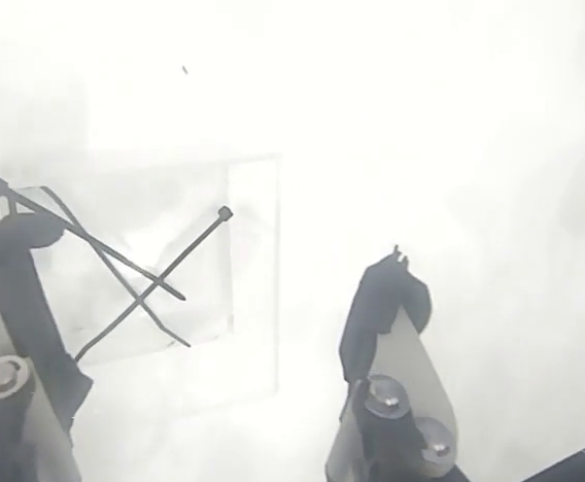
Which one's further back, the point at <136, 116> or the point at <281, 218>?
The point at <281, 218>

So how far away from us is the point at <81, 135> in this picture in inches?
~6.1in

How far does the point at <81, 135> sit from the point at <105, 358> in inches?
~3.7in

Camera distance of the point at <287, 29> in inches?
~7.1in

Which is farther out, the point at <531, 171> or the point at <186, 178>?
The point at <531, 171>

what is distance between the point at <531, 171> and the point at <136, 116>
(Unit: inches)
~7.9in

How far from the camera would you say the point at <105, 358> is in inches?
~7.2in

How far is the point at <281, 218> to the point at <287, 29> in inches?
~2.9in

